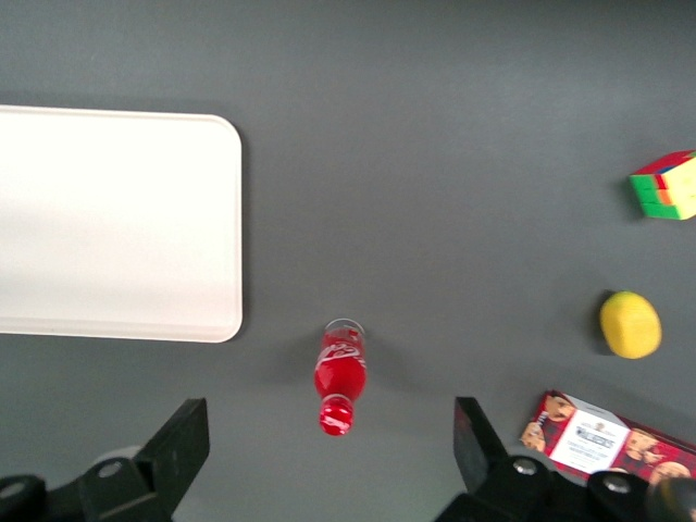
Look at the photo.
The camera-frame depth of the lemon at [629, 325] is 475mm.
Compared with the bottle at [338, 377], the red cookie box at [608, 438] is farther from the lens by 117mm.
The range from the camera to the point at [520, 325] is 520mm.
